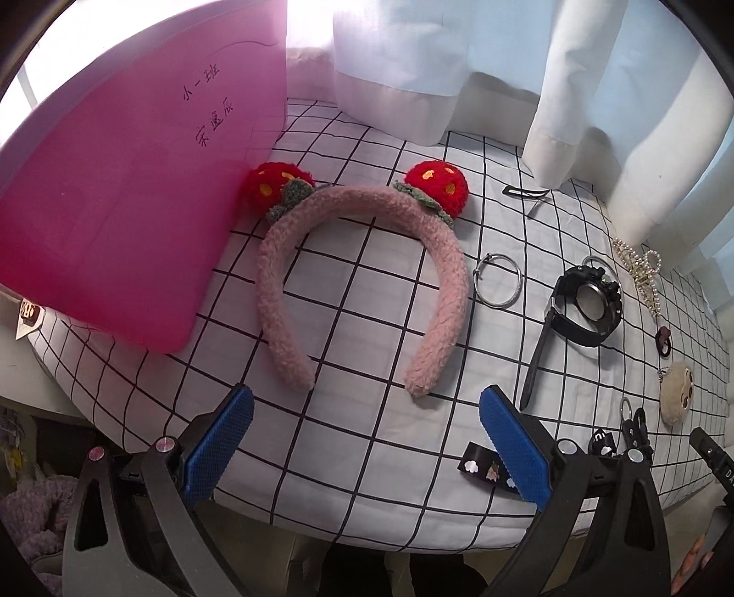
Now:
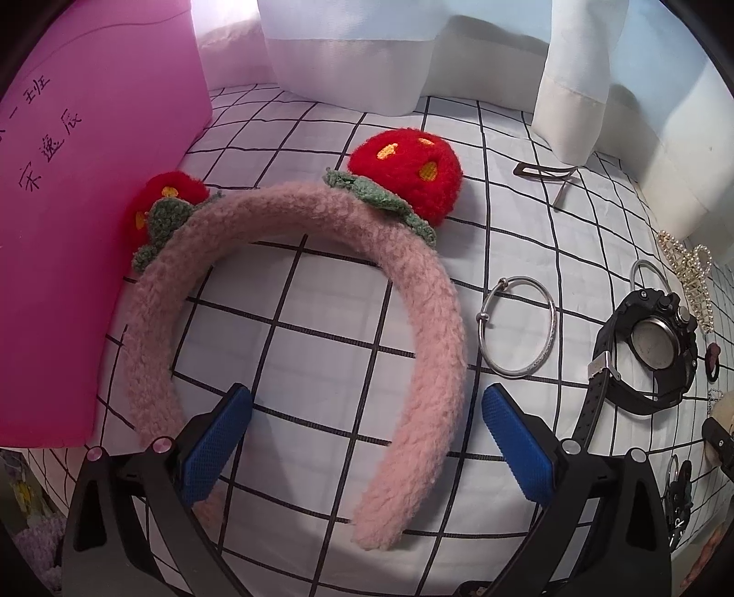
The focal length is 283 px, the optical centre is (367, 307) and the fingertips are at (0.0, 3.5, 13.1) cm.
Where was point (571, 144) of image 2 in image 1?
[548, 174]
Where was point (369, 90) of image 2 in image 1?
[410, 126]
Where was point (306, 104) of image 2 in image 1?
[362, 127]
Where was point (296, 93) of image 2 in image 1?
[352, 116]
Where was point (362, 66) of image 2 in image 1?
[409, 109]
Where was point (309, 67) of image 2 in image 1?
[369, 102]
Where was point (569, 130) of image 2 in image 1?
[547, 163]
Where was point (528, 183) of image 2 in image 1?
[511, 200]
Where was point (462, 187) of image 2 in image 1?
[468, 199]
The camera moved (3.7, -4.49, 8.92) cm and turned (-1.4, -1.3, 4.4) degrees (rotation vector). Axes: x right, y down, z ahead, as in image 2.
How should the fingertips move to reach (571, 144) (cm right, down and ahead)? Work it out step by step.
Match in image 1: (548, 174)
Lens distortion: too large to triangulate
Estimated depth ≈ 15.9 cm
Right of the camera ≈ 17.0 cm
Down from the camera ≈ -13.5 cm
Offset = (right, down, depth) - fingertips = (17.0, -13.5, 15.9) - (0.0, 3.5, 13.1) = (17.0, -17.0, 2.8) cm
Would closing now pinch that exact spot? no
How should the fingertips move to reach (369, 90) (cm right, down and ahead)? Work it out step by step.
Match in image 1: (410, 126)
Lens distortion: too large to triangulate
Estimated depth ≈ 16.9 cm
Right of the camera ≈ 0.1 cm
Down from the camera ≈ -16.5 cm
Offset = (right, down, depth) - fingertips = (0.1, -16.5, 16.9) - (0.0, 3.5, 13.1) = (0.1, -20.0, 3.8) cm
Would closing now pinch that exact spot? no
